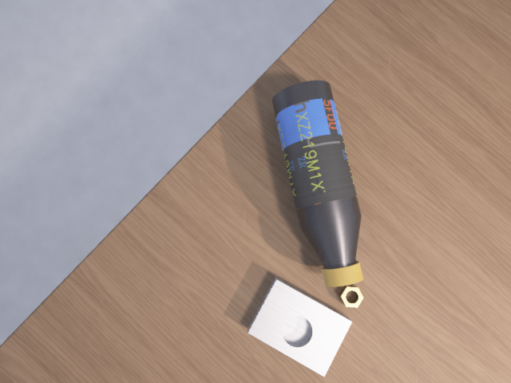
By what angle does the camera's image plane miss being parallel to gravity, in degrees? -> 84
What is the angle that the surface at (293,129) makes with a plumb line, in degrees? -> 49
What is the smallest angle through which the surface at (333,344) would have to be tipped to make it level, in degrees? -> 0
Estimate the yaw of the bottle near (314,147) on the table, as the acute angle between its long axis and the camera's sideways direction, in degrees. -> 78
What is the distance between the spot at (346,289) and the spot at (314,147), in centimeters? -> 12.1
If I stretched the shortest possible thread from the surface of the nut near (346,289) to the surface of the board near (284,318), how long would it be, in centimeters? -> 0.8
